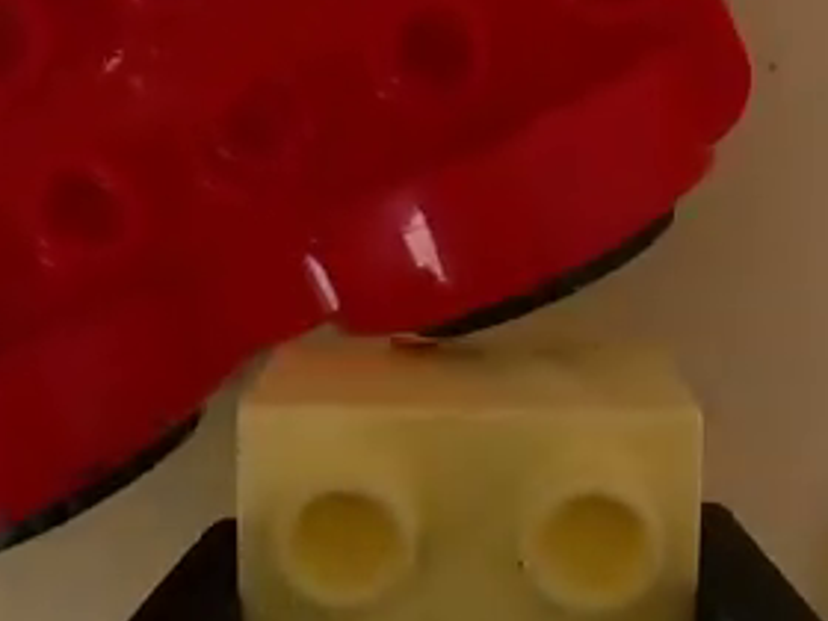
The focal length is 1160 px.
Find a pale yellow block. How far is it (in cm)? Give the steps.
Location: (474, 518)
Edges: (243, 601), (690, 601)
Span in pixels = 690 - 243 = 447 px
Actual span: about 3.1 cm
Depth = focal length * actual span / span in pixels = 1160 * 3.1 / 447 = 8.0 cm
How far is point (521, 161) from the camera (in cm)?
9.2
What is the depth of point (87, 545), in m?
0.126
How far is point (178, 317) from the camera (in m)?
0.099
